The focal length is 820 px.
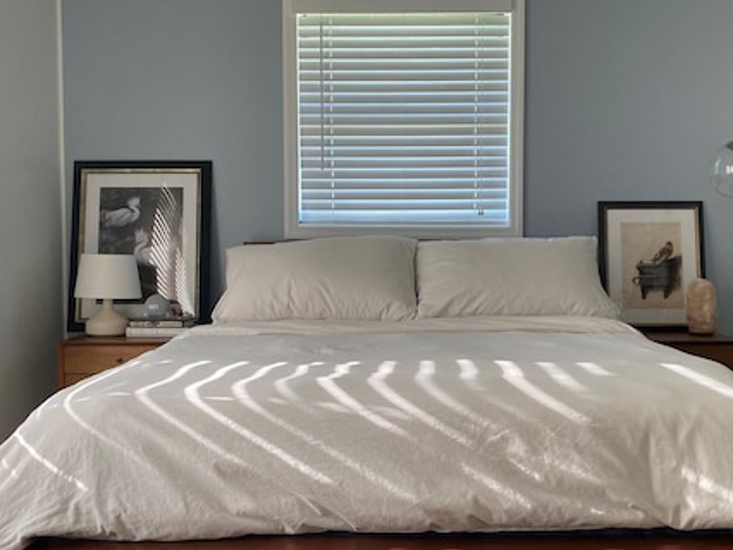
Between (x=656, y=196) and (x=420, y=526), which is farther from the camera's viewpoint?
(x=656, y=196)

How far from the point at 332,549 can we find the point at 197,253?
2525mm

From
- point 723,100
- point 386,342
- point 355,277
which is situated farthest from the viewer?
point 723,100

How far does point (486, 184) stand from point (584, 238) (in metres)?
0.62

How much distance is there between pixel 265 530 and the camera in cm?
163

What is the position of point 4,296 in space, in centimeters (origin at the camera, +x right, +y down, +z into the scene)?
(-152, 9, 350)

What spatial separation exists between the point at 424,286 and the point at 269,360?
1.27 metres

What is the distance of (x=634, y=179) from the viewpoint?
152 inches

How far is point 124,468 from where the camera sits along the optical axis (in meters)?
1.64

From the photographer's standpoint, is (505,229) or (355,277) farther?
(505,229)

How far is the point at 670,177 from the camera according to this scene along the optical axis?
3.86 metres

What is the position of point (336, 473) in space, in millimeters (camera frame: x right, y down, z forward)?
(-60, 399, 1626)

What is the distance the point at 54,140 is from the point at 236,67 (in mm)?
920

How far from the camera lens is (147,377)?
6.36 ft

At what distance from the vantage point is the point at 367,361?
6.78ft

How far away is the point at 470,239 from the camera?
3.83 meters

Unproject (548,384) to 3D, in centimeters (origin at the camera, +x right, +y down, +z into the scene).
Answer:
(40, 24, 176)

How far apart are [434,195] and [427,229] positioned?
18cm

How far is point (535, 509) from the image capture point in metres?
1.61

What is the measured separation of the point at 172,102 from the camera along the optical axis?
156 inches

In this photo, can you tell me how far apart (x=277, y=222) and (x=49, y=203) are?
3.47 ft

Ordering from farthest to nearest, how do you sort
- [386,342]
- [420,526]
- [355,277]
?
[355,277] → [386,342] → [420,526]

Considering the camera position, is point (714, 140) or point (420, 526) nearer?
point (420, 526)
